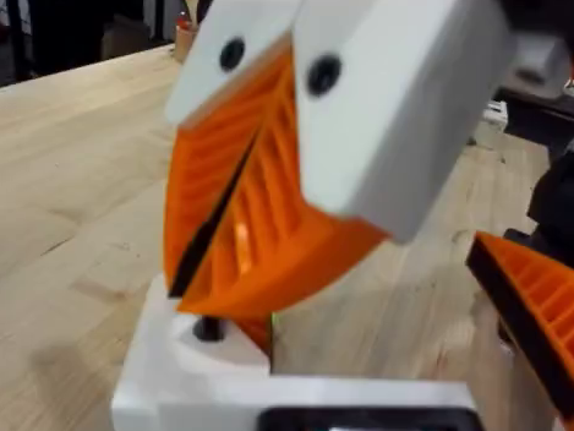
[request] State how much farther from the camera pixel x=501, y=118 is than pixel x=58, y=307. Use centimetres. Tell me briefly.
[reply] Pixel x=501, y=118 sits 54.2 cm further back.
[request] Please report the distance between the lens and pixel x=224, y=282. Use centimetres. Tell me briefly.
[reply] The camera is 13.5 cm from pixel x=224, y=282.
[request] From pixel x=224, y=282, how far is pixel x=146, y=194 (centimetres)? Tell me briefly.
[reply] Around 36.6 cm.
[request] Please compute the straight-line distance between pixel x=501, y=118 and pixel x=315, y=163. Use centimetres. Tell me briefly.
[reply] About 87.5 cm apart.
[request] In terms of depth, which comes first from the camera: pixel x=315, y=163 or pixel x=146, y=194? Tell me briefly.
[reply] Closer: pixel x=315, y=163
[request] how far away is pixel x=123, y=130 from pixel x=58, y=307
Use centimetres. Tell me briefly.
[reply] Around 31.3 cm, point to point.
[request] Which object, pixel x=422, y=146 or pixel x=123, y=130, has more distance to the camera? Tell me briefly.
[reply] Pixel x=123, y=130, by depth.
